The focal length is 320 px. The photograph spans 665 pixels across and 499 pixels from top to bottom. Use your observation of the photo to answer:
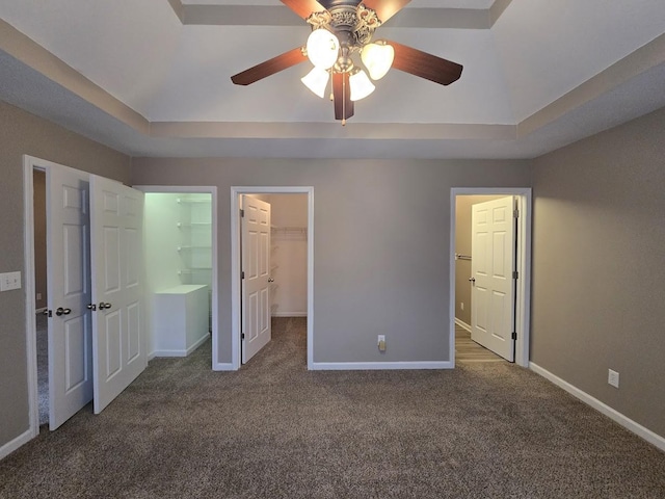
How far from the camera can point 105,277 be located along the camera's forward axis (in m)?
2.66

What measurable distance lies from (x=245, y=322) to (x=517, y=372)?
295cm

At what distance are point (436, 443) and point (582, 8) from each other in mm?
2709

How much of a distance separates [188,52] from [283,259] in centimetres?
416

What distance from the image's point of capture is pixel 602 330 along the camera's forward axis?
2619 millimetres

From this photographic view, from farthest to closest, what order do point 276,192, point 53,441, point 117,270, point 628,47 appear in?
point 276,192
point 117,270
point 53,441
point 628,47

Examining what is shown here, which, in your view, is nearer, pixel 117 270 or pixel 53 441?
pixel 53 441

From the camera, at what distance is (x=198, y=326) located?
4.20m

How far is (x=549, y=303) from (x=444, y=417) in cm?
165

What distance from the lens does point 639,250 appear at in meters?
2.32

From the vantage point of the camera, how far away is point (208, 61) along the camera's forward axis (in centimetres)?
226

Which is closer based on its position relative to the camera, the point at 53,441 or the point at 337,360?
the point at 53,441

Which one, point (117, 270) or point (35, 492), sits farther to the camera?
point (117, 270)

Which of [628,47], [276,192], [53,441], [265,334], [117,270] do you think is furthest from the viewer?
[265,334]

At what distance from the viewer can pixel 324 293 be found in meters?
3.48

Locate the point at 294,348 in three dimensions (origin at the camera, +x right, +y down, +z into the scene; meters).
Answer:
(-0.48, 1.27, 4.12)

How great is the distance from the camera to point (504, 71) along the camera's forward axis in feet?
7.70

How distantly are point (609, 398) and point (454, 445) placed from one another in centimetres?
142

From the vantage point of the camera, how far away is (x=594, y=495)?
178 cm

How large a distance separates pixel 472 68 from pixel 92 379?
390 centimetres

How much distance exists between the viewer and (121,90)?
227 centimetres

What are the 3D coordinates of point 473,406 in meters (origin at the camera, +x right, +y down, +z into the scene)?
(1.17, 1.31, 2.69)

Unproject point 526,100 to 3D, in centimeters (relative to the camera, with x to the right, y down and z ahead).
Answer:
(150, -115, 249)
